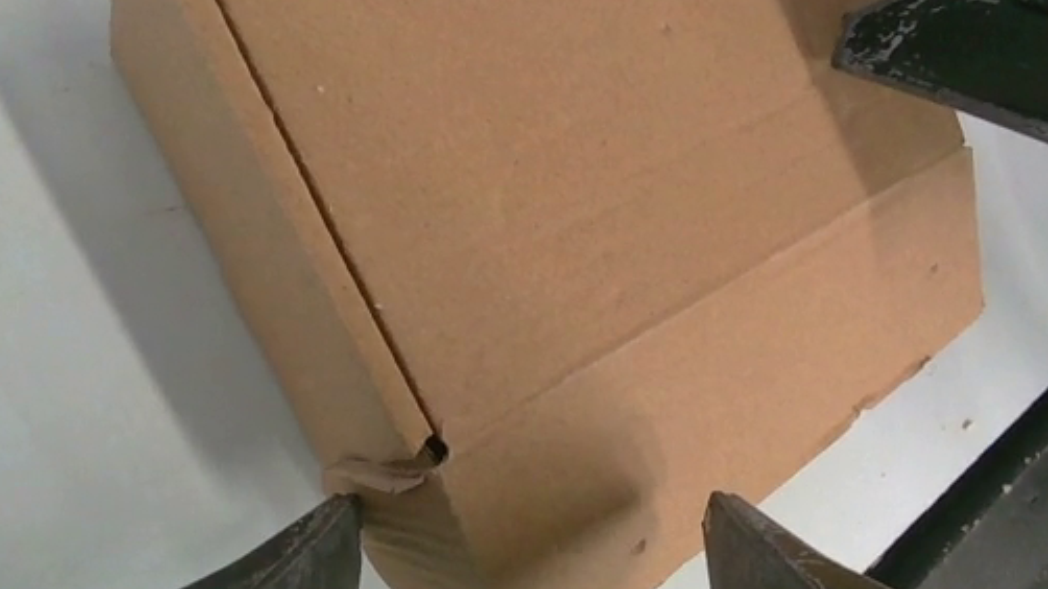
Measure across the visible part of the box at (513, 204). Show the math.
Physical size ~ 14.5 cm
Edge pixels: (253, 335), (831, 45)
Size in the image = sqrt((831 - 253)**2 + (335 - 45)**2) = 647 px
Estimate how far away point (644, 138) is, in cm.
15.8
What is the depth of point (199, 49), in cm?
11.9
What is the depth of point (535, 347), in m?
0.141
